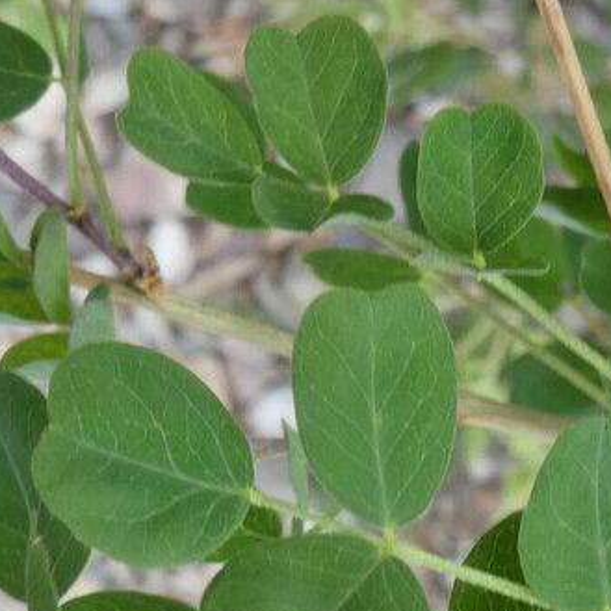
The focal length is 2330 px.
I'm about to grab the green leaf seen at (376, 400). How wide is it? Give it in cm. Digits only.
Answer: 1.2
Need the green leaf seen at (376, 400)'s length. Give it in cm. Digits only.
Answer: 1.7
Estimate the camera's range to the hairy stem seen at (535, 602). Give it in cm. Digits only.
Answer: 17.5
